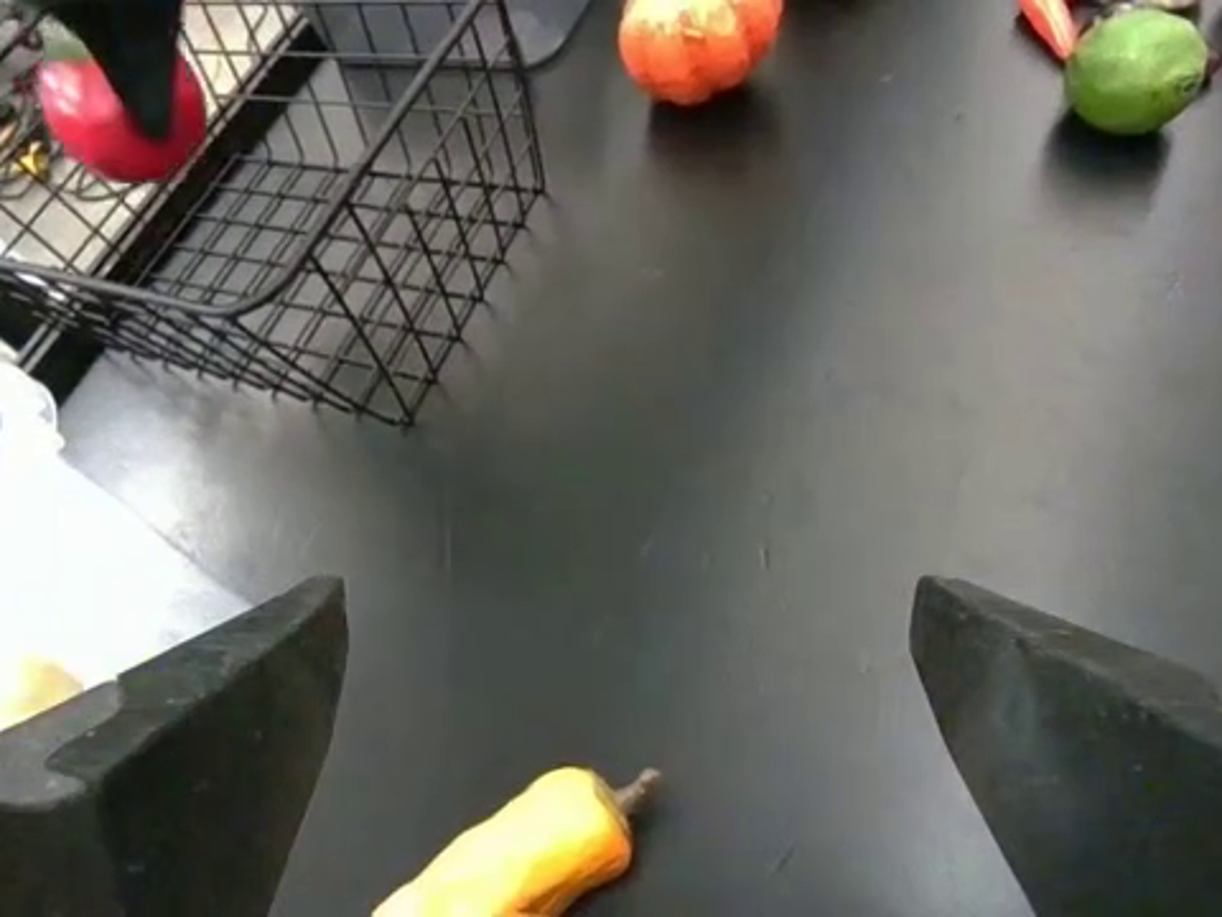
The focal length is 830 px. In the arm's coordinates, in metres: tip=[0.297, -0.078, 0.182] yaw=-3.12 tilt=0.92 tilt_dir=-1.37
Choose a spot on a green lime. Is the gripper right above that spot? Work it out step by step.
Green lime: pixel (1139, 64)
Going straight down, the gripper lands at: (723, 824)
Gap right in the image ≈ 0.198 m
Gap up in the image ≈ 0.274 m
Image right, in the arm's axes = (cos(yaw), sin(yaw)) = (cos(-3.12), sin(-3.12)) = (-1.000, -0.022)
Image up, in the arm's axes = (-sin(yaw), cos(yaw)) = (0.022, -1.000)
Move = gap right × image right + gap up × image up = 0.198 × (-1.000, -0.022) + 0.274 × (0.022, -1.000) = (-0.192, -0.278) m
Target = tip + move = (0.297, -0.078) + (-0.192, -0.278) = (0.105, -0.356) m
Length of the move = √((-0.192)² + (-0.278)²) = 0.338 m
Lined up (within 0.02 m)? 0.338 ≥ 0.02, so no
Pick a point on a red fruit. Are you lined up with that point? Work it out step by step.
Red fruit: pixel (90, 126)
Going straight down, the gripper lands at: (723, 824)
Gap right in the image ≈ -0.233 m
Gap up in the image ≈ 0.264 m
Image right, in the arm's axes = (cos(yaw), sin(yaw)) = (cos(-3.12), sin(-3.12)) = (-1.000, -0.022)
Image up, in the arm's axes = (-sin(yaw), cos(yaw)) = (0.022, -1.000)
Move = gap right × image right + gap up × image up = -0.233 × (-1.000, -0.022) + 0.264 × (0.022, -1.000) = (0.239, -0.259) m
Target = tip + move = (0.297, -0.078) + (0.239, -0.259) = (0.536, -0.337) m
Length of the move = √(0.239² + (-0.259)²) = 0.352 m
Lined up (within 0.02 m)? 0.352 ≥ 0.02, so no
